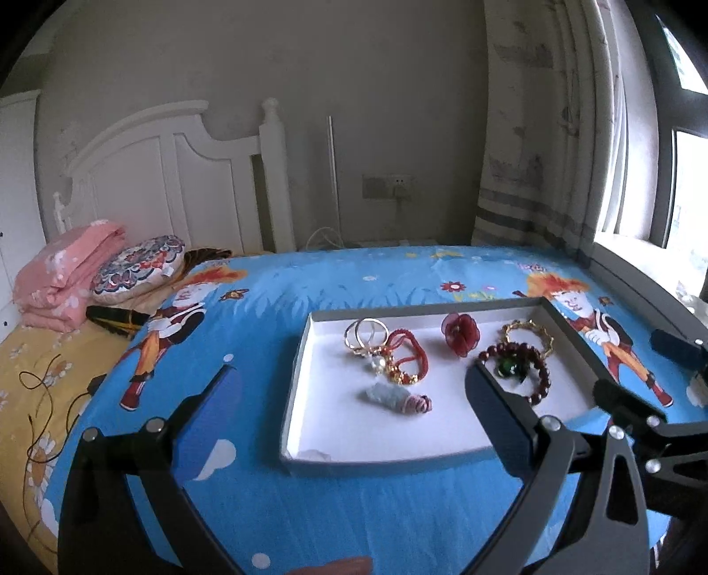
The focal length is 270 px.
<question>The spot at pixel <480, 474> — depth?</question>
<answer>0.151 meters</answer>
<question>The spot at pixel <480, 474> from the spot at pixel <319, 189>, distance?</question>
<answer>0.924 meters</answer>
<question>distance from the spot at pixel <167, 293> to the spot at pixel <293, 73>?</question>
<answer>0.812 meters</answer>
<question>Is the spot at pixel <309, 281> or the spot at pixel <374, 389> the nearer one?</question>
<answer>the spot at pixel <374, 389></answer>
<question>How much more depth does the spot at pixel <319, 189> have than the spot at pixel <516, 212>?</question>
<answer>0.280 meters</answer>
